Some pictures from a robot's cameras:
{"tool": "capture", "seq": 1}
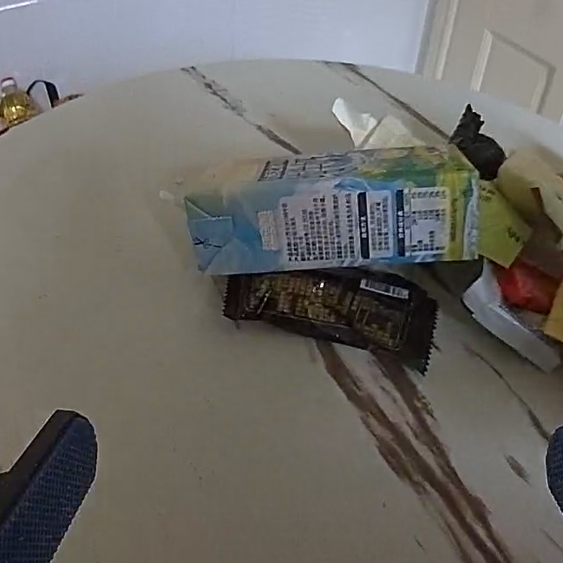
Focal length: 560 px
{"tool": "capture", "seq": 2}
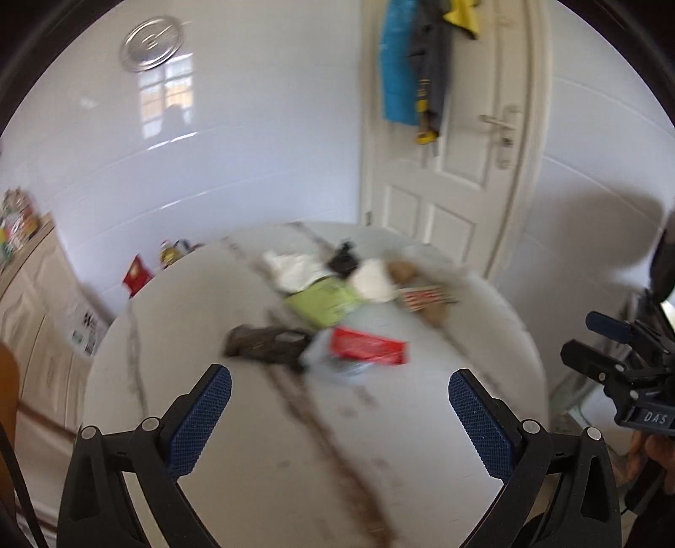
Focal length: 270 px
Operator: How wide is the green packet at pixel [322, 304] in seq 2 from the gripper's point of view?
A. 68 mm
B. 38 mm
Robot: A
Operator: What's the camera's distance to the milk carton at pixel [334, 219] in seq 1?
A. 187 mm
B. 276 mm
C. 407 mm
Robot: B
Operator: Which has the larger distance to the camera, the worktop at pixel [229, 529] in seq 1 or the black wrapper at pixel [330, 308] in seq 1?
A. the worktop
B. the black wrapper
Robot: B
